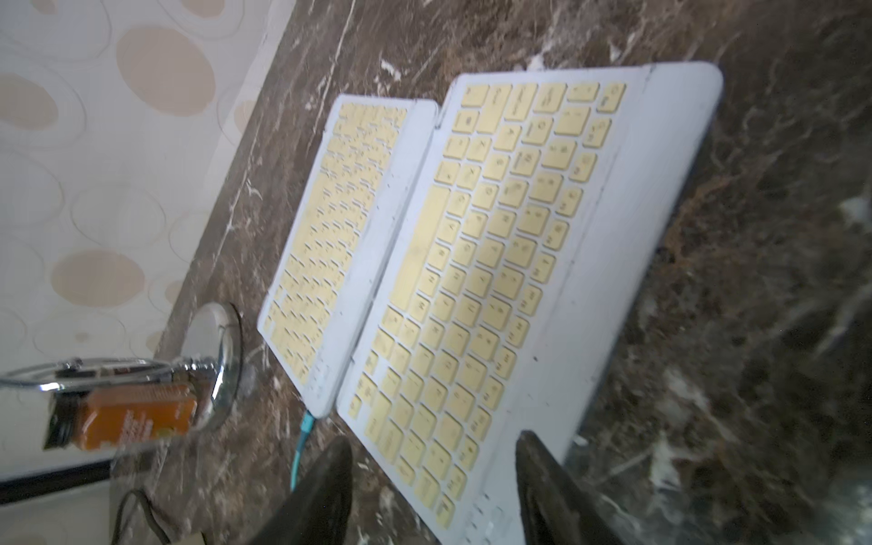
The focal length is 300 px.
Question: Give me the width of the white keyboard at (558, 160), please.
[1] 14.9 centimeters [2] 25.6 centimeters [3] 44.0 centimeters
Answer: 1

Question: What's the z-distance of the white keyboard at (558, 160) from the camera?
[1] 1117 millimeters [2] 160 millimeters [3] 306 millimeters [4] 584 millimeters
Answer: 2

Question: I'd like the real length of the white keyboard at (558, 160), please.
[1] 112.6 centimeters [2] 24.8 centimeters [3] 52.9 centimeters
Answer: 2

